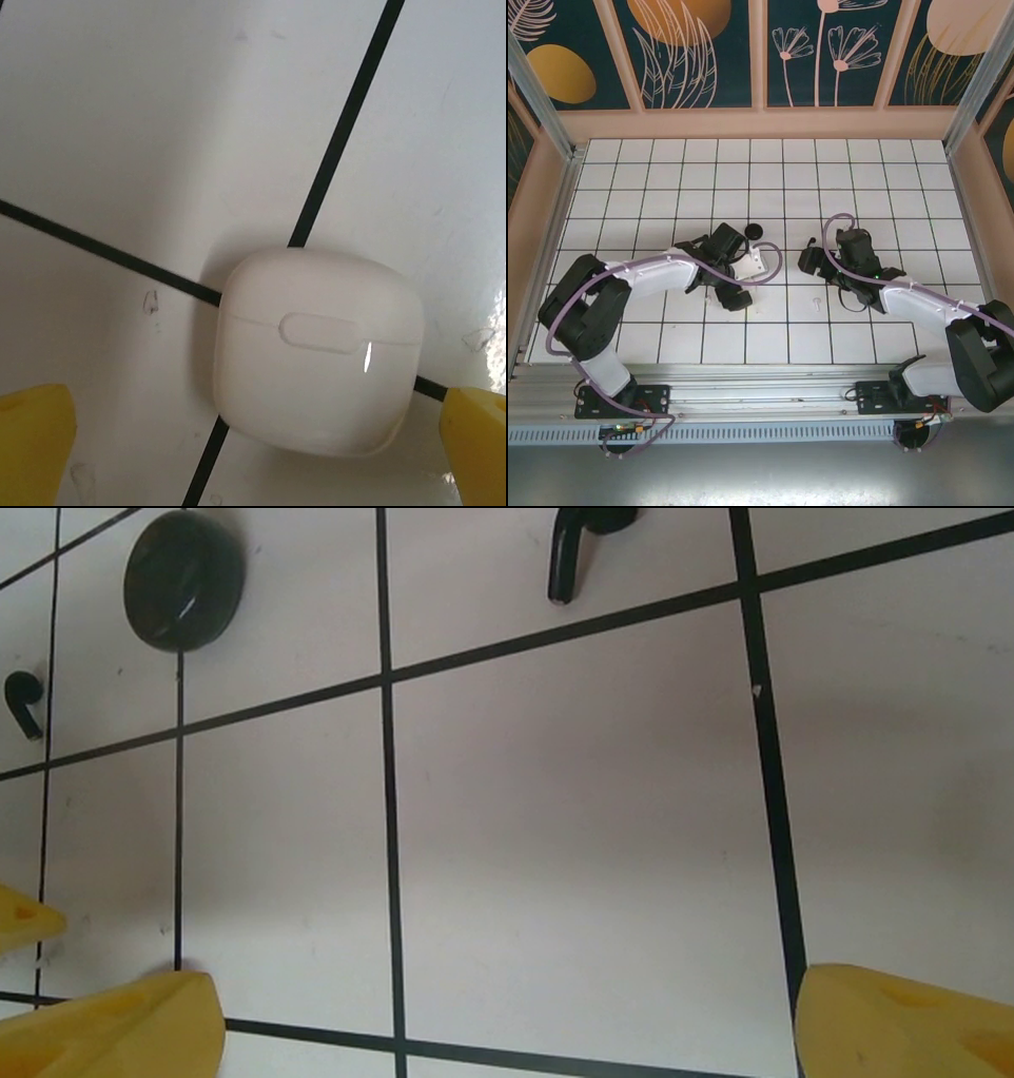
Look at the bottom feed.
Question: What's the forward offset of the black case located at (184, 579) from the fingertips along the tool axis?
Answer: Approx. 15.4 cm.

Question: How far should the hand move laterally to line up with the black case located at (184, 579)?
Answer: 10.4 cm to the left.

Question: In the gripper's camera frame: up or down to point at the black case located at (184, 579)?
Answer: Up.

